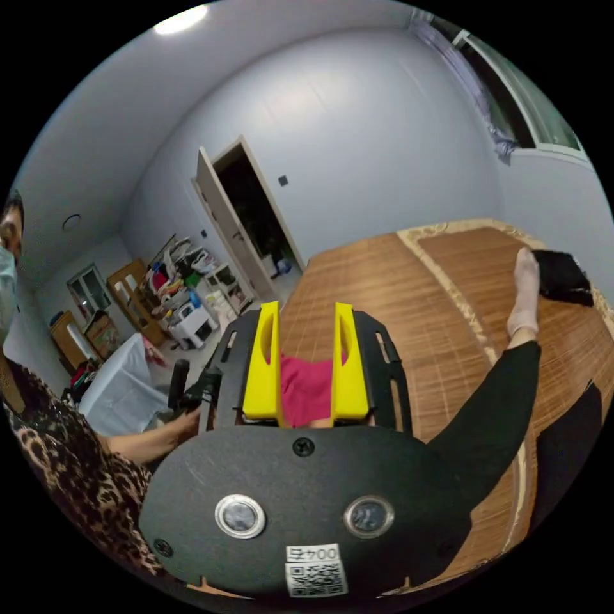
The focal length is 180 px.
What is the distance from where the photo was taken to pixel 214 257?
2.795 meters

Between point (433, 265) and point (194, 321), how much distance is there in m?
2.973

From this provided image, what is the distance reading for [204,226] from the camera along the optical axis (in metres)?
2.496

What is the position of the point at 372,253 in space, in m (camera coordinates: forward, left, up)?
(1.202, -0.474, 0.416)

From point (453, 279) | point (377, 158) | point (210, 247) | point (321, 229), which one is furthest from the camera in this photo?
point (210, 247)

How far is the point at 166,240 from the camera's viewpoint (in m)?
2.769

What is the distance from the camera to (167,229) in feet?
8.606

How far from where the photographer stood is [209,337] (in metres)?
2.714

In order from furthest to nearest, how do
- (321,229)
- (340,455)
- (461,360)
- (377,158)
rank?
(321,229), (377,158), (461,360), (340,455)

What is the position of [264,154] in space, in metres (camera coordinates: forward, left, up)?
(1.659, 0.522, 1.921)

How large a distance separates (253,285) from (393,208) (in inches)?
94.69

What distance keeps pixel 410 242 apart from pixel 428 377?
1.086 m

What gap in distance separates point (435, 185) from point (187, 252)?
3595mm

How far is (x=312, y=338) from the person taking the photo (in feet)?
2.410

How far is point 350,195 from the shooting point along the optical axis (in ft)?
5.664

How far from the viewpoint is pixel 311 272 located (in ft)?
4.461

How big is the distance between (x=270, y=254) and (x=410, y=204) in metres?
2.948

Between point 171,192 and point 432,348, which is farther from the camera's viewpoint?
point 171,192

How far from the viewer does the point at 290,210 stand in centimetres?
202.8

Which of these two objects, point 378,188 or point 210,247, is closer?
point 378,188

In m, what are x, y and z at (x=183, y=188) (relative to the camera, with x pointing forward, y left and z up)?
(2.112, 2.035, 2.026)

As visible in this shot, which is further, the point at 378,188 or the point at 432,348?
the point at 378,188

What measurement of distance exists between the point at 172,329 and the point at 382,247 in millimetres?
3081
